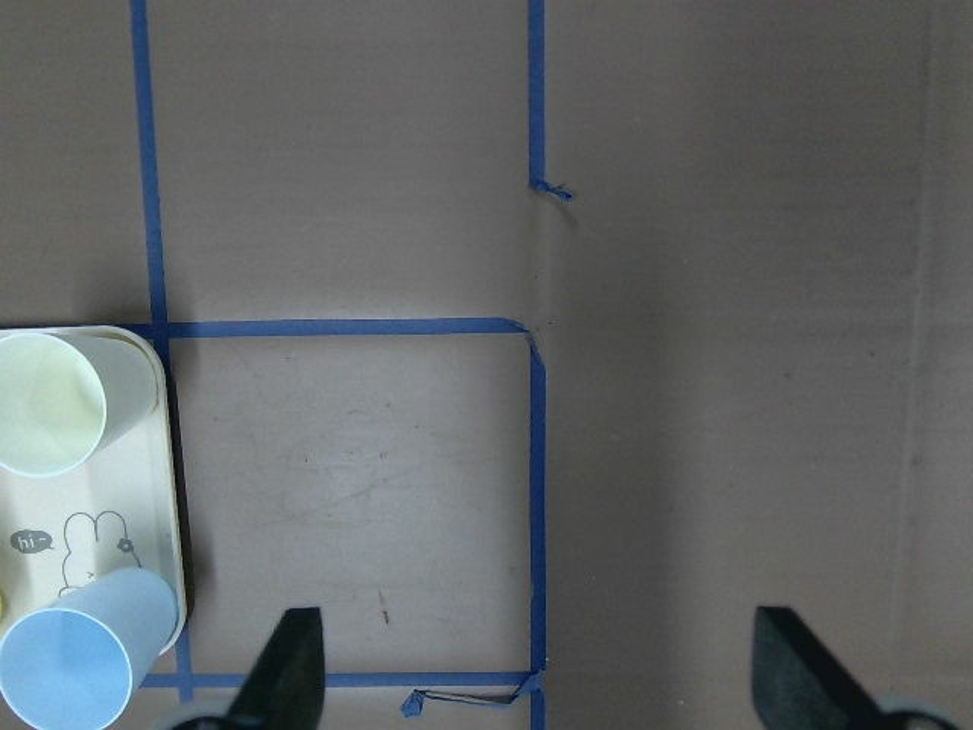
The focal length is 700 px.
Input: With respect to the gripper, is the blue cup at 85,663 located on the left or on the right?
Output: Left.
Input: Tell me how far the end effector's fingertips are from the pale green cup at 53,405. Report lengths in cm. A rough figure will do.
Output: 42 centimeters.
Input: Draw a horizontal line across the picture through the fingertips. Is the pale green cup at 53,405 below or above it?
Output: Above.
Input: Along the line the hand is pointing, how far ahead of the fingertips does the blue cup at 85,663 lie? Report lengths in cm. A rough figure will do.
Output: 26 centimeters.
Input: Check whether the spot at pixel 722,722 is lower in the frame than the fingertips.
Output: Yes.
